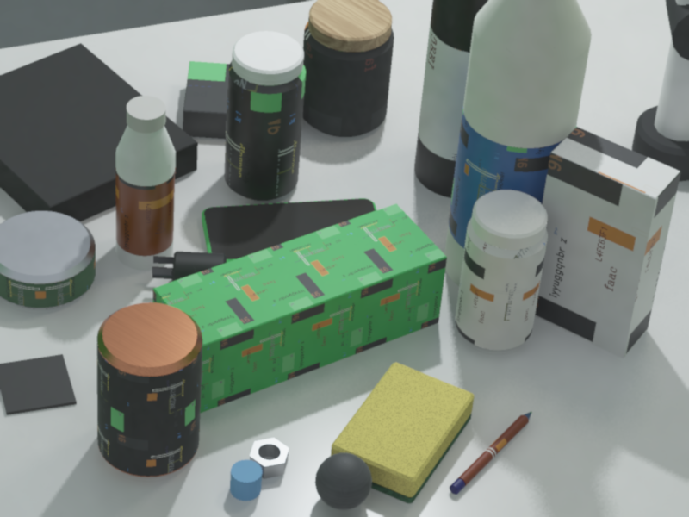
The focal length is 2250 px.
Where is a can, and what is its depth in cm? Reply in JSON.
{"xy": [149, 389], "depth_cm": 156.0}
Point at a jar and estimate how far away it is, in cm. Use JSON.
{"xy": [264, 115], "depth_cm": 180.1}
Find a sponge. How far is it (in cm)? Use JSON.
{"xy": [406, 429], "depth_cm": 164.1}
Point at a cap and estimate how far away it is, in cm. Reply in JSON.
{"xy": [245, 480], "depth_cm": 160.1}
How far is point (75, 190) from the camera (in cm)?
181.3
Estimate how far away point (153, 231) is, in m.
1.77
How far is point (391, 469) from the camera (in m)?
1.61
